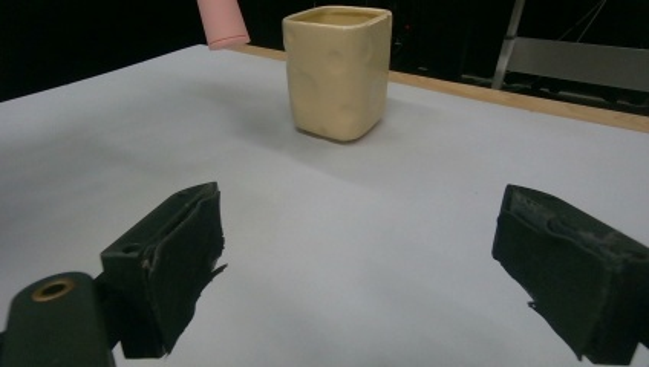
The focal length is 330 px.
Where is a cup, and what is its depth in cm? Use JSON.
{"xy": [337, 35], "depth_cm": 26.9}
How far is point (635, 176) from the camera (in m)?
0.27
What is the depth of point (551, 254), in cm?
7.2
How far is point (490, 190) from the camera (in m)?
0.27
